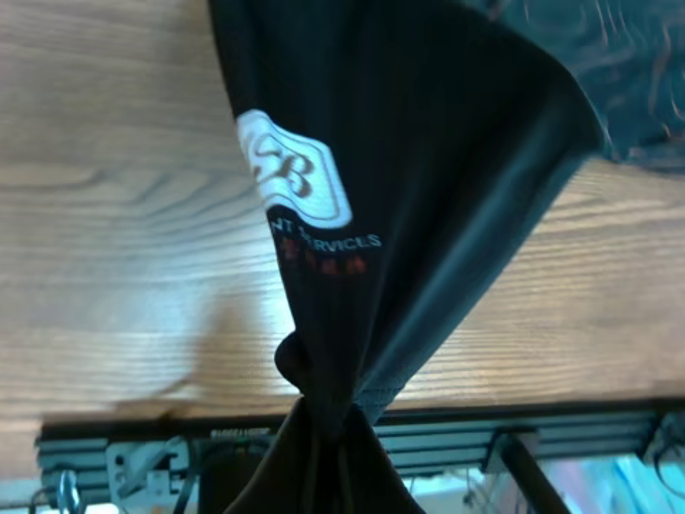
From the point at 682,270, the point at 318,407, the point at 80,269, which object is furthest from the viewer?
the point at 682,270

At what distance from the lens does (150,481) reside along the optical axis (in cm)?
36.5

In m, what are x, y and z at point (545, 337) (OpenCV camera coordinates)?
(0.180, 0.071, 0.414)

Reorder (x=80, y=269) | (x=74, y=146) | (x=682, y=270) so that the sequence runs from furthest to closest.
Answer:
(x=682, y=270) > (x=80, y=269) > (x=74, y=146)

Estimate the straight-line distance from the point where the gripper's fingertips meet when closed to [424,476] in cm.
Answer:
38.9

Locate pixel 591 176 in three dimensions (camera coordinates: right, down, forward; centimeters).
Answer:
(18.8, -6.1, 35.3)

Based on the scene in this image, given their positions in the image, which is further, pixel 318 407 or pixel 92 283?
pixel 92 283

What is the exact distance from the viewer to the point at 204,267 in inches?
12.70

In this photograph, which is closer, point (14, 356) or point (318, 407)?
point (318, 407)

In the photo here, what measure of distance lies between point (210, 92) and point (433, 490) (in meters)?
0.40

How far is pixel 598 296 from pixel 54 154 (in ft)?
1.40

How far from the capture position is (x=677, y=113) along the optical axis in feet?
1.12

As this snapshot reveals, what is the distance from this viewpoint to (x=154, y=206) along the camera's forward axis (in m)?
0.30

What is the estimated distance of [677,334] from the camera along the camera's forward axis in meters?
0.45

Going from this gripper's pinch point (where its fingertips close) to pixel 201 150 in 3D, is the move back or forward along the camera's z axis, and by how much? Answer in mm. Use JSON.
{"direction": "forward", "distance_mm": 194}

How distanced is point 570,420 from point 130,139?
445 millimetres

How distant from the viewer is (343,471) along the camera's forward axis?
0.212ft

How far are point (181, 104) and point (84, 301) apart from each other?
15.3 cm

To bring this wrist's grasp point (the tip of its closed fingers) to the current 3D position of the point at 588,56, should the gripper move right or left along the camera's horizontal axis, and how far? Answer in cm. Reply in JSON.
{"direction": "right", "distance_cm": 16.9}

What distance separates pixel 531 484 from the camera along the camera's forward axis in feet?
1.26

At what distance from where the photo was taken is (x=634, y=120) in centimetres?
33.8

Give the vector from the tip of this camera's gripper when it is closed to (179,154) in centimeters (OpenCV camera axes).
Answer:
(-9.9, -9.8, 19.2)

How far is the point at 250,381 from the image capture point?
0.37m

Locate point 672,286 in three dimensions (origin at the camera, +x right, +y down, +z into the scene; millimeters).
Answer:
(295, 26, 419)

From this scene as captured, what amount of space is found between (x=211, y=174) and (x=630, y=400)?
1.497ft

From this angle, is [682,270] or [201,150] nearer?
[201,150]

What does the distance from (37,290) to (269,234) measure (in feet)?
0.53
